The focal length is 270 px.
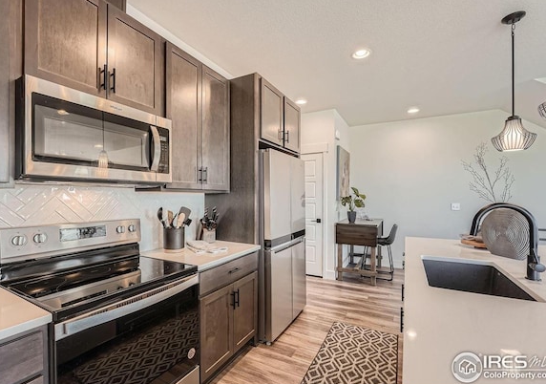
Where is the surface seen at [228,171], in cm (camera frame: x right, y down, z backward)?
(-39, -18, -238)

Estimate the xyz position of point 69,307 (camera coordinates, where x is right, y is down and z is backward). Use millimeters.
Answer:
(-793, 447, -1017)

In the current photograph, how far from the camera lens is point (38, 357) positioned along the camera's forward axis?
93 centimetres

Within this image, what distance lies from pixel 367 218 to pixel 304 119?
7.02ft

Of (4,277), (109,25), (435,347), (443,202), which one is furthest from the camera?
(443,202)

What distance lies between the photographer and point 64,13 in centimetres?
129

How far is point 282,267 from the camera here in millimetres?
2514

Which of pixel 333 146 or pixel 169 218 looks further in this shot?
pixel 333 146

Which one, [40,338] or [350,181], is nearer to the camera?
[40,338]

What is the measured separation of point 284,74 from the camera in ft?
9.85

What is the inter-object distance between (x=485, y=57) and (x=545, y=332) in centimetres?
274

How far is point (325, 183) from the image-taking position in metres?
4.23

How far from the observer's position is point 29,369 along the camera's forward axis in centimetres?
91

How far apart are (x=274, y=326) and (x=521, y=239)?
184cm

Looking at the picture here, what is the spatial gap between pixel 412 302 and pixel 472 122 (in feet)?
14.9

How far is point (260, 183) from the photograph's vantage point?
2.31 m

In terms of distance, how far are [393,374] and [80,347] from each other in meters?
2.00

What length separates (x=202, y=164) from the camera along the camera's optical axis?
2.10 meters

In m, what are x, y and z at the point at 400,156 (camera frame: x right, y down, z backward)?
(2.26, -0.63, -4.93)

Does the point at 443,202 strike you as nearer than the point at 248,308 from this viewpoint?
No

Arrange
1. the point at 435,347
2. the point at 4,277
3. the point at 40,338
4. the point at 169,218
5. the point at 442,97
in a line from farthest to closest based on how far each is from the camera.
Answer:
the point at 442,97 → the point at 169,218 → the point at 4,277 → the point at 40,338 → the point at 435,347

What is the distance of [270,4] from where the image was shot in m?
1.90

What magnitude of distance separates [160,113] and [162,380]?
1561 mm
